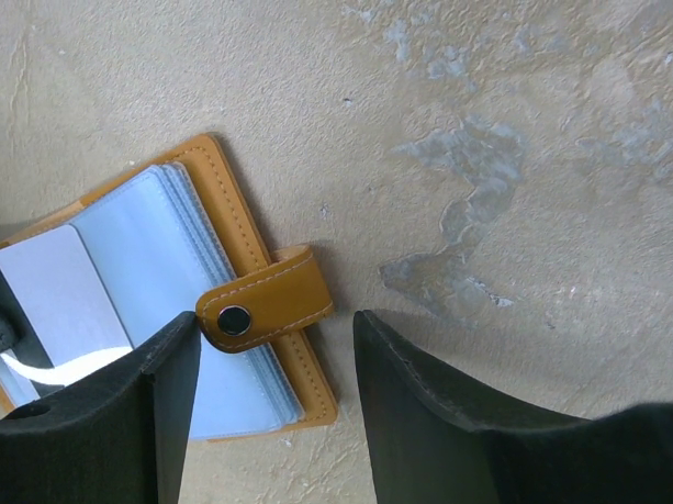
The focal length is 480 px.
Operator: Estimate the straight-line distance from the gripper tips to the card holder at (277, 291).
A: 0.013 m
B: 0.110 m
C: 0.027 m
D: 0.055 m
Robot: A
